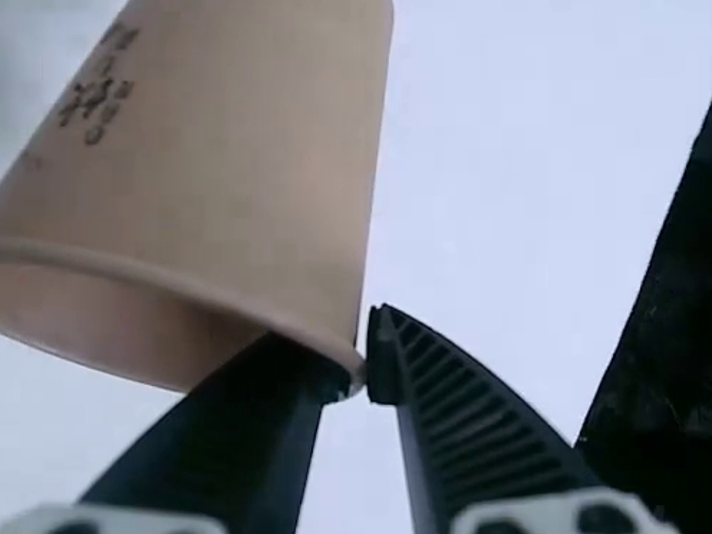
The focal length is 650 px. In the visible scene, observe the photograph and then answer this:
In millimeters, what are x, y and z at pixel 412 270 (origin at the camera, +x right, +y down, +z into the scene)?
(26, 2, 299)

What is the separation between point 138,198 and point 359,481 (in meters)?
0.253

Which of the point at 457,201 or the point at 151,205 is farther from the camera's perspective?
the point at 457,201

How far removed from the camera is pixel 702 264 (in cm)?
180.3

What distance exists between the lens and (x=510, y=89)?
304 millimetres

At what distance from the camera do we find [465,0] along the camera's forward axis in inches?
10.72

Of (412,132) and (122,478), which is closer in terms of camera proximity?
(122,478)

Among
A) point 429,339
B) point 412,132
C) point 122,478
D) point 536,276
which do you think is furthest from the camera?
point 536,276

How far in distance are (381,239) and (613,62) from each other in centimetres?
17.5

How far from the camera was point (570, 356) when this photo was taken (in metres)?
0.404

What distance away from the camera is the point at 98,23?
194 millimetres

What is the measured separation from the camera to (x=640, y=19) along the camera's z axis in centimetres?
34.9

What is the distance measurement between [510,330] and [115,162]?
0.290 m

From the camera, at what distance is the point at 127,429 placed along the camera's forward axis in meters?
0.239

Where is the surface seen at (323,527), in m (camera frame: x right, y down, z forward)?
(-0.015, 0.123, 0.317)

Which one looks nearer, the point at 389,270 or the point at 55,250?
the point at 55,250

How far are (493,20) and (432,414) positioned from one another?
0.764 feet

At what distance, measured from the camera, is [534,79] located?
0.312 m

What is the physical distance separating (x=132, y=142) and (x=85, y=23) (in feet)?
0.373

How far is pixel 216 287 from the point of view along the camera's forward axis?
9.5 cm

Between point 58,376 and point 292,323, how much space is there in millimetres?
149

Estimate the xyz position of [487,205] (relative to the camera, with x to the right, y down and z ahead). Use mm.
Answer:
(65, -30, 317)

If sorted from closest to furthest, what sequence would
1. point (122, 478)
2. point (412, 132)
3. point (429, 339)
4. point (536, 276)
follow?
point (122, 478) < point (429, 339) < point (412, 132) < point (536, 276)
